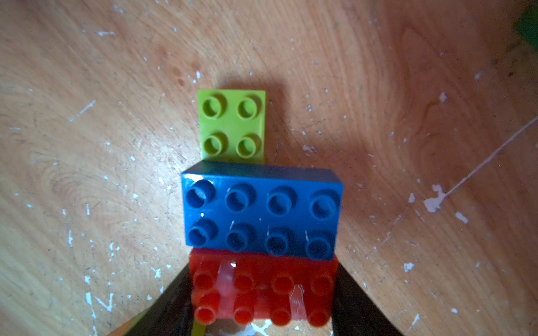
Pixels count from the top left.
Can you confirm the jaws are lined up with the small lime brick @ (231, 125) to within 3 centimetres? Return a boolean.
False
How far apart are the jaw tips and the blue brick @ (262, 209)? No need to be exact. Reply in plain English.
The blue brick @ (262, 209) is located 4 centimetres from the end effector's fingertips.
